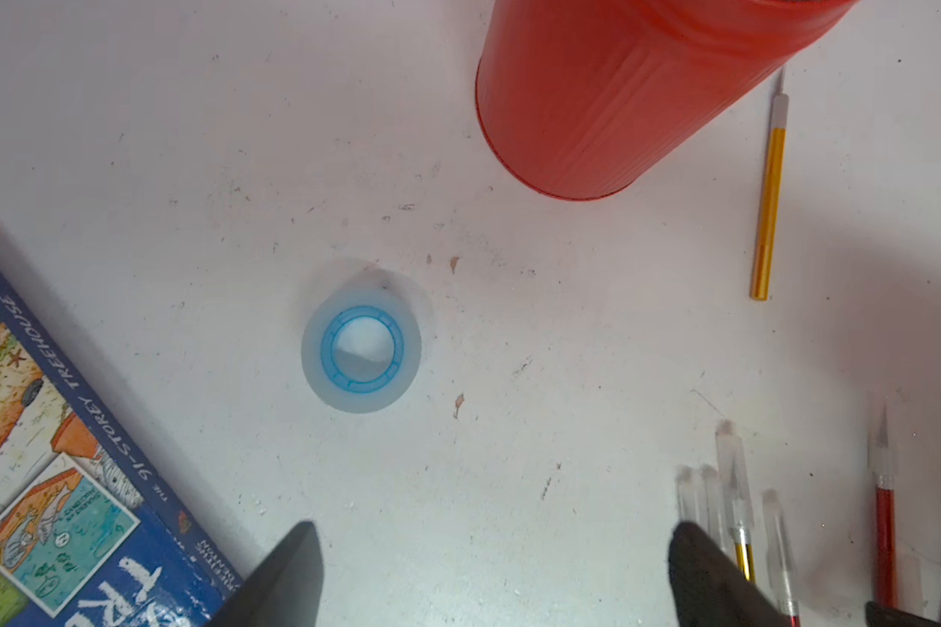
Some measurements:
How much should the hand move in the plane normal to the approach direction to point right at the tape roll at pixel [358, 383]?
Left: 2.3 inches / down: 2.0 inches.

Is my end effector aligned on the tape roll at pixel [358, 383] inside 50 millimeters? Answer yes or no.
No.

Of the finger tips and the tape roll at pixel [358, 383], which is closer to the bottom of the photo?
The finger tips.

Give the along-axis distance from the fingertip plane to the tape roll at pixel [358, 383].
4.3 inches.

